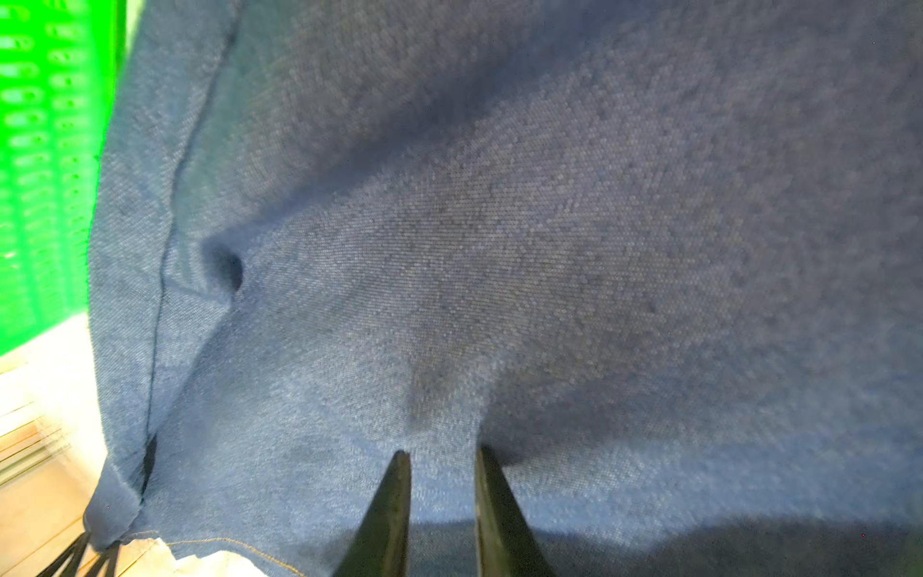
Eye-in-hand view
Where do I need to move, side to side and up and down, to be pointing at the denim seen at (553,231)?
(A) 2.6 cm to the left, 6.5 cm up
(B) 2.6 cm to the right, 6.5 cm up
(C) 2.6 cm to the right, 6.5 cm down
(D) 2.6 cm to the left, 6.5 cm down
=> B
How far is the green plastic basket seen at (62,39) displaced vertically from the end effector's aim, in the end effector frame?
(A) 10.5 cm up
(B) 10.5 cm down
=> A
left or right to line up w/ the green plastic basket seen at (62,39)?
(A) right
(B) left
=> B
